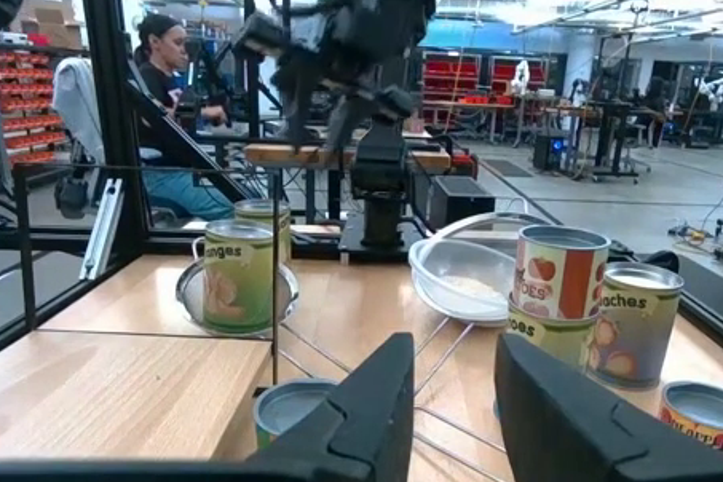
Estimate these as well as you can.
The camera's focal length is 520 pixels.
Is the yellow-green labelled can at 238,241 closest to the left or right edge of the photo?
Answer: left
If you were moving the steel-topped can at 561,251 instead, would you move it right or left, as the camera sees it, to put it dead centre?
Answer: left
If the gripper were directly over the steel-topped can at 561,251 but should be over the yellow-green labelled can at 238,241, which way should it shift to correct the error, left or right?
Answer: left
